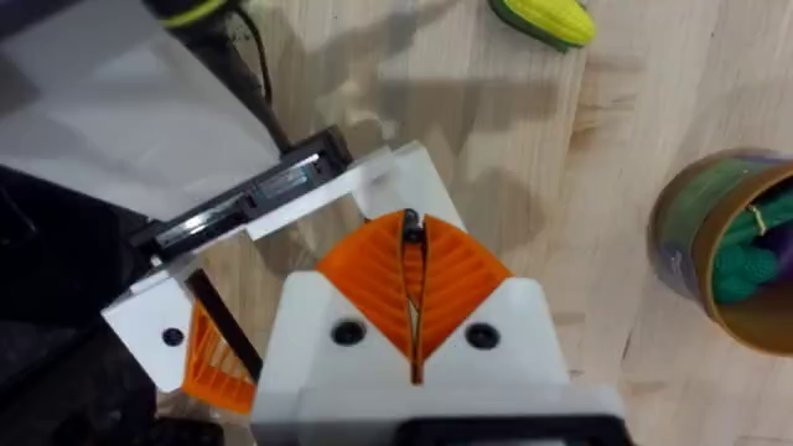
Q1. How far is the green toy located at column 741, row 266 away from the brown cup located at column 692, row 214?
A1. Somewhere around 6.0 centimeters.

